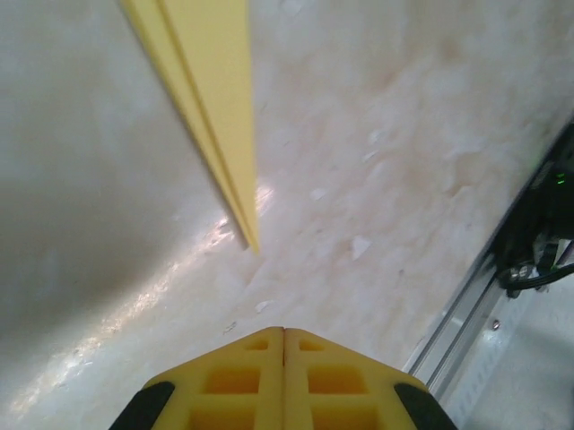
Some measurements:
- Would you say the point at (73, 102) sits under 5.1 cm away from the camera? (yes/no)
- No.
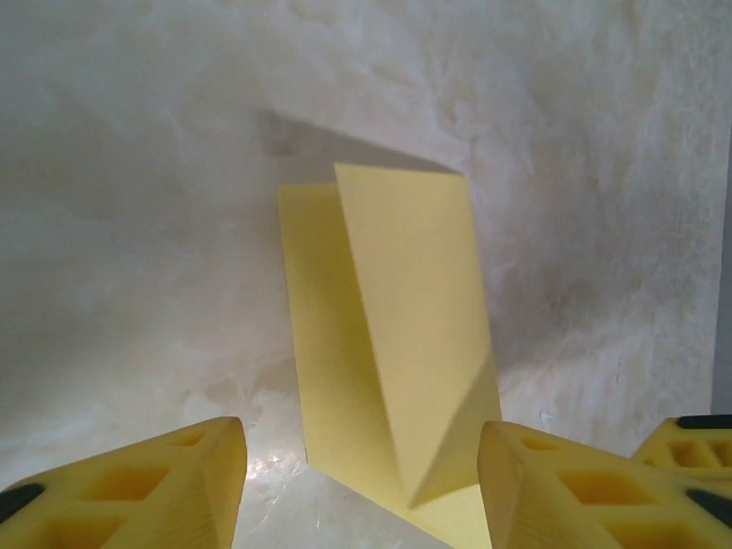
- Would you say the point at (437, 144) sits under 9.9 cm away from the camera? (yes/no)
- No.
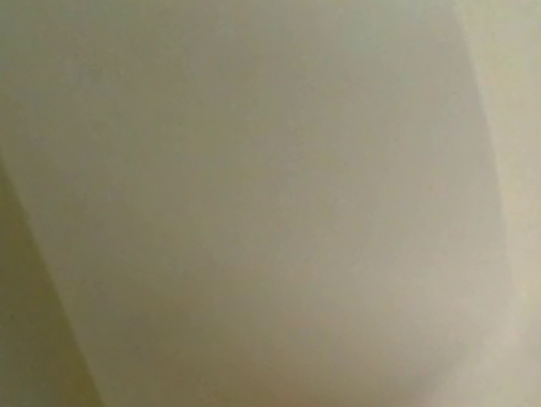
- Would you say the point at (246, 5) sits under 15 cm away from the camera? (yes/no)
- Yes.
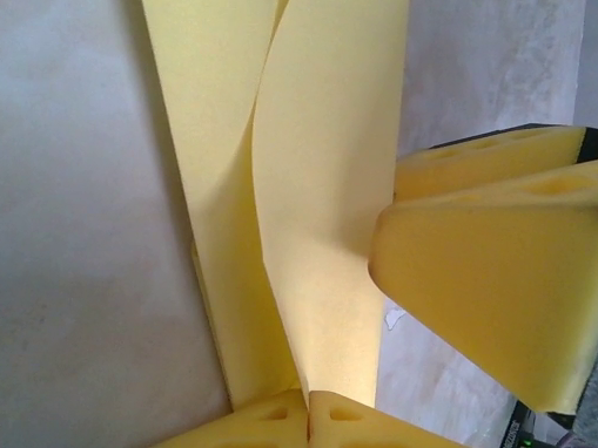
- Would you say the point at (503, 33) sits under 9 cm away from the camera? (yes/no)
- No.
